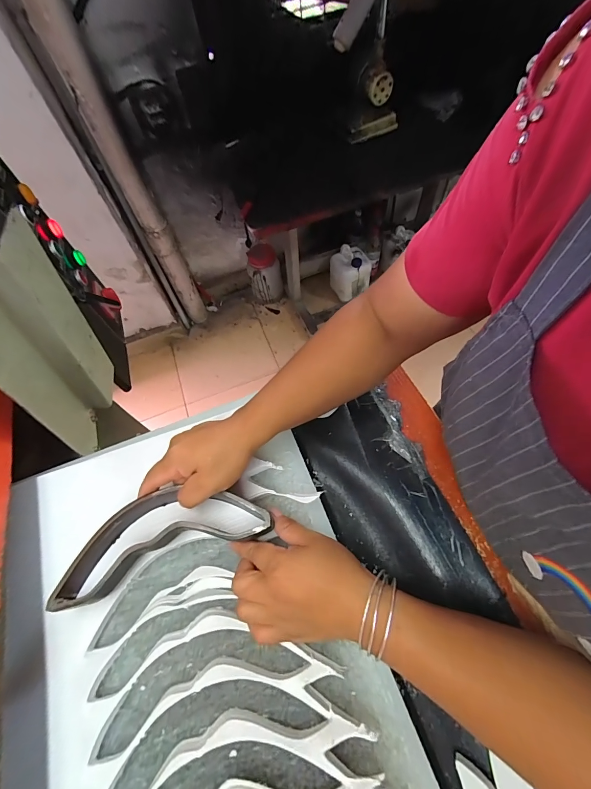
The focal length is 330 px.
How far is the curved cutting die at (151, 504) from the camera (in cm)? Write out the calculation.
Opposite edges: (47, 603), (271, 515)
True size ≈ 24.6 cm
Apparent size = √((271 − 47)² + (603 − 515)²) = 241 px
Depth = focal length × true size ÷ apparent size = 330 × 24.6 ÷ 241 = 33.7 cm
